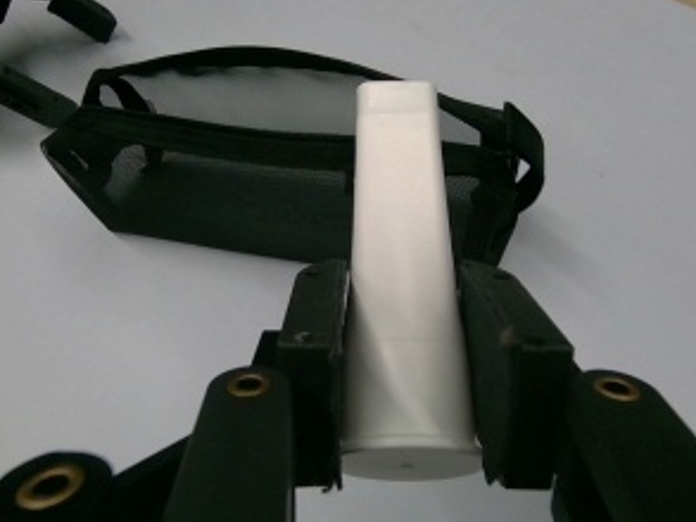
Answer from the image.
> Give me the range from the camera to pixel <625, 414>. (in cm)
6.4 cm
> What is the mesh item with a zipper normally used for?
It is normally used for holding and carrying small items.
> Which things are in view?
A white tube-like container, a black mesh pouch, black gripper fingers and a pale surface are in view, along with part of a dark object at the top left.
> I'm trying to figure out if the white tube at <400, 274> or pixel <138, 423> is closer to the camera. Which?
the white tube at <400, 274>
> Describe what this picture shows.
A black two-fingered gripper holds a white tube-like container in front of a black mesh pouch on a pale surface.
> Checking: how far is pixel <3, 167> from my camera right now (cm)?
31.0 cm
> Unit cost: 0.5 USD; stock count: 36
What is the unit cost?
The unit cost is 0.5 USD.
